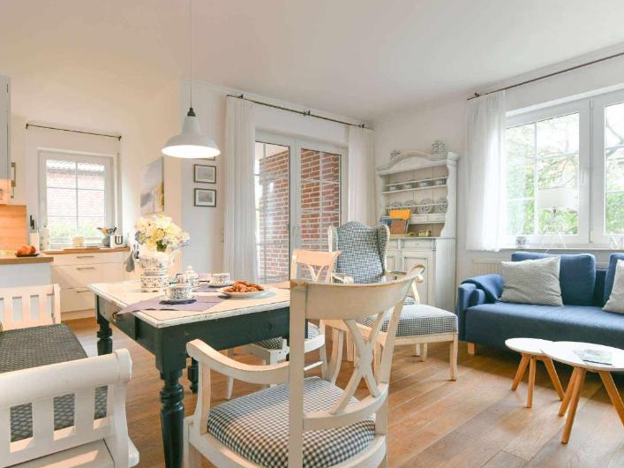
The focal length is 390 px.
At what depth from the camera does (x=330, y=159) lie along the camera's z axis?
5463mm

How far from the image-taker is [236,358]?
3.12 m

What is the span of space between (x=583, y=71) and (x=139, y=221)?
4077 mm

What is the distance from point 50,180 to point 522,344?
5856mm

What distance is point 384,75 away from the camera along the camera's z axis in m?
4.13

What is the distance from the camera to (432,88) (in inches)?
177

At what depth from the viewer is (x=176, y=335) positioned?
131 cm

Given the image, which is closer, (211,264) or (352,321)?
(352,321)

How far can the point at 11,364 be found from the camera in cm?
156

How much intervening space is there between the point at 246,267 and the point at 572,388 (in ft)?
10.2

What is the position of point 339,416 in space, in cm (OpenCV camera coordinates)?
(7, 48, 100)

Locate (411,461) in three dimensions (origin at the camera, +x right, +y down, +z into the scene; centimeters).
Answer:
(46, 105, 175)

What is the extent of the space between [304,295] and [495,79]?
4.25 m

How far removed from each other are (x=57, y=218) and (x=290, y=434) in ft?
18.5

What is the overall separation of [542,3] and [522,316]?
2277 mm

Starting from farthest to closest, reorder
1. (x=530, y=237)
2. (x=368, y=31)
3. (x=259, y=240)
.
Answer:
1. (x=259, y=240)
2. (x=530, y=237)
3. (x=368, y=31)

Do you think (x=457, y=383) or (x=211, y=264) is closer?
(x=457, y=383)

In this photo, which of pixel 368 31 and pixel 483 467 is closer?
pixel 483 467

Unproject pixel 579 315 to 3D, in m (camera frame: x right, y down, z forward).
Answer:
(2.00, 0.62, 2.95)

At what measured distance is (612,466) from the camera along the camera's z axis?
5.65 ft

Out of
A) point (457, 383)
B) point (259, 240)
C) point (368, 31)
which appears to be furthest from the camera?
point (259, 240)

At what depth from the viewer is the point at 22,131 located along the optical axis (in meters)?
4.99

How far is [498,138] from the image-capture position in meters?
4.21
